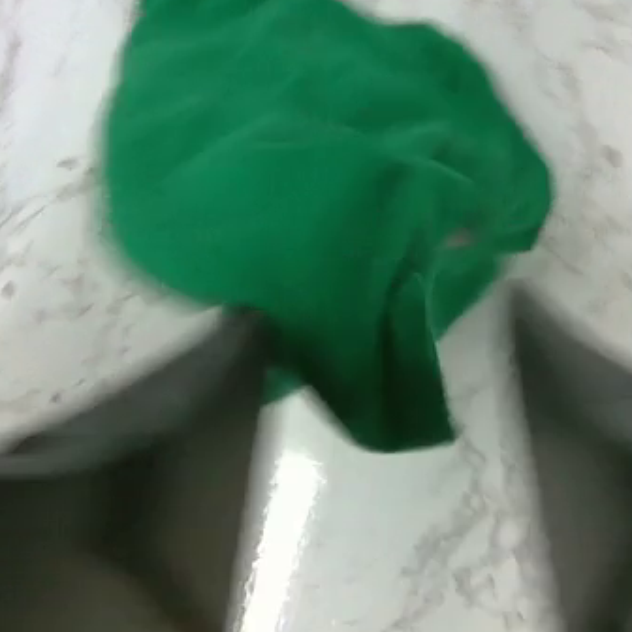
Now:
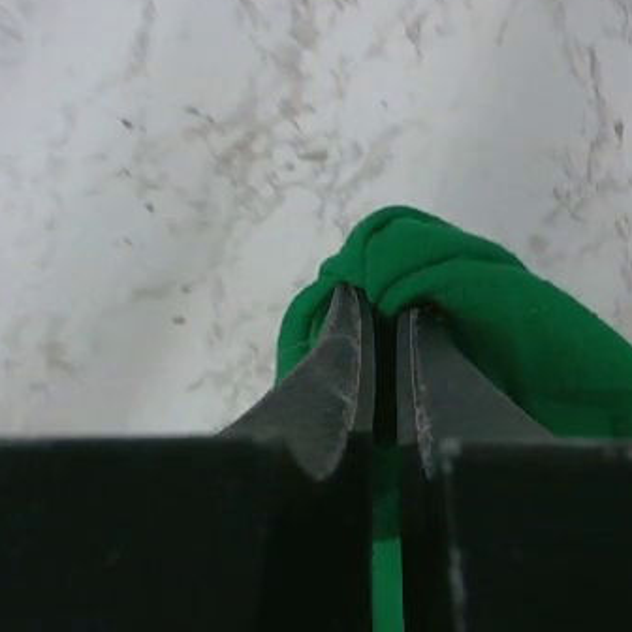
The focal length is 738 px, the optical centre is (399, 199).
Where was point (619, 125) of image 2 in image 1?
[612, 153]
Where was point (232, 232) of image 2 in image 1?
[120, 316]
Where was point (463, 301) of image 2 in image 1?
moved
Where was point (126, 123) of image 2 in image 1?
out of view
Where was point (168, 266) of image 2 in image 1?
[32, 368]
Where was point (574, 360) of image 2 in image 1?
moved
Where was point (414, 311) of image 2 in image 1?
on the gripper
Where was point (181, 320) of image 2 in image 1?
hidden
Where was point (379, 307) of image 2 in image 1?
on the gripper
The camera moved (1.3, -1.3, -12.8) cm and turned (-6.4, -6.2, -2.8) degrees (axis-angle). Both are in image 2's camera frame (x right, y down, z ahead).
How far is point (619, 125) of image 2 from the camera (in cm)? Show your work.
Same point in image 1: (612, 153)
Lens distortion: small
Corrected for the turn = (612, 153) rotated by (6.4, 6.2, 2.8) degrees = (709, 79)
Disparity in x = 709 - 619 = 90 px
Pixels from centre = 709 - 399 = 310 px
Depth = (focal length · move right - pixels from centre · move ahead) / disparity = (738 · 1.3 - 310 · (-12.8)) / 90 = (959.4 - (-3968)) / 90 = 4927.4 / 90 = 54.7 cm
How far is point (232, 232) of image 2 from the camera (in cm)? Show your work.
Same point in image 1: (120, 316)
Lens distortion: small
Corrected for the turn = (120, 316) rotated by (6.4, 6.2, 2.8) degrees = (207, 219)
Disparity in x = 207 - 232 = -25 px
Pixels from centre = 207 - 399 = -192 px
Depth = (focal length · move right - pixels from centre · move ahead) / disparity = (738 · 1.3 - (-192) · (-12.8)) / (-25) = (959.4 - 2457.6) / (-25) = -1498.2 / (-25) = 59.9 cm
